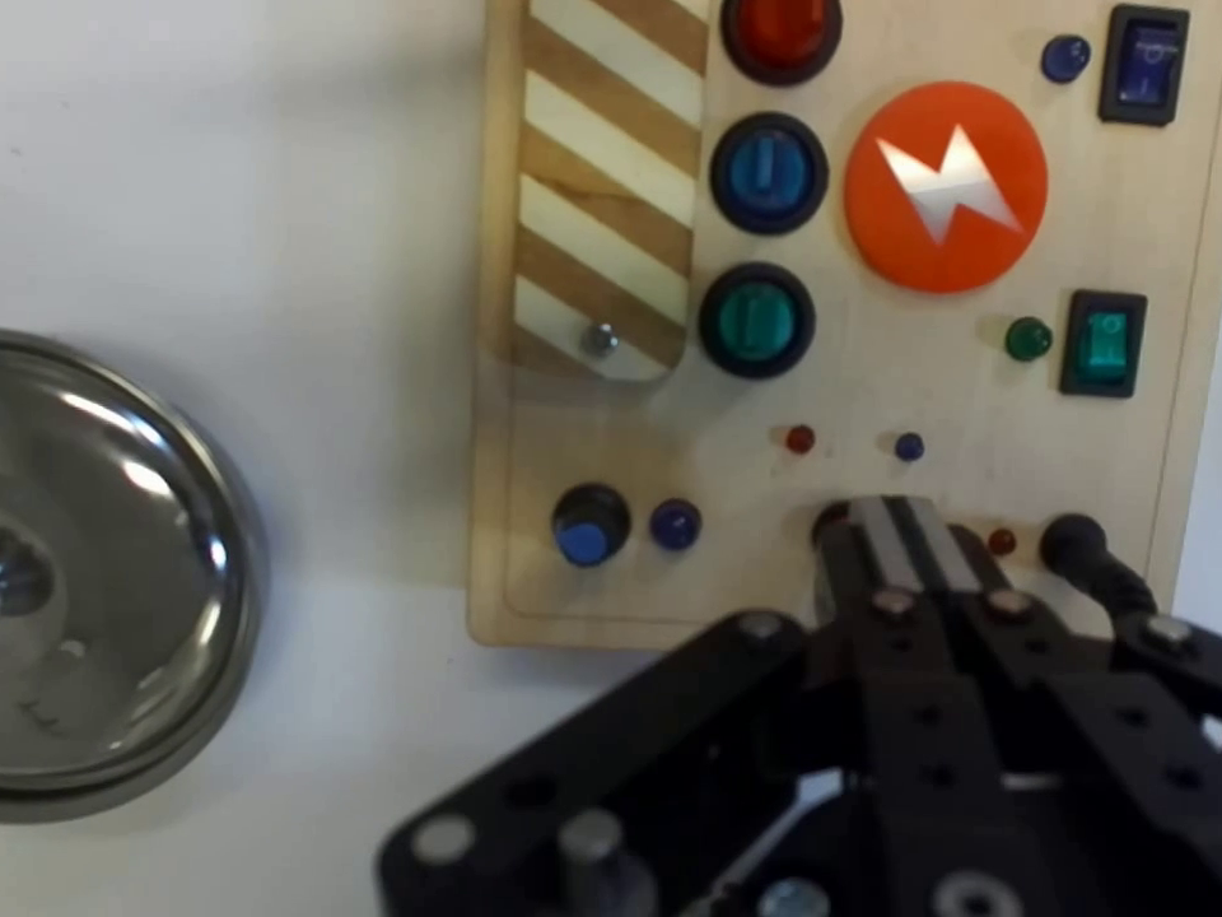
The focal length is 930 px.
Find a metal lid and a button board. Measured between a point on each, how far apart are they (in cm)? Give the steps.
Metal lid: at (82, 485), depth ≈ 17.7 cm
Button board: at (866, 343), depth ≈ 18.6 cm
Gap in the image plane ≈ 15.3 cm
Depth gap = 18.6 - 17.7 = 0.9 cm
Straight-line distance = sqrt(gap in the image plane^2 + depth gap^2) = sqrt(15.3^2 + 0.9^2) = 15.3 cm
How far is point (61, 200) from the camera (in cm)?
19.8
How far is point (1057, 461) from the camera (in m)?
0.193
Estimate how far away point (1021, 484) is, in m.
0.194
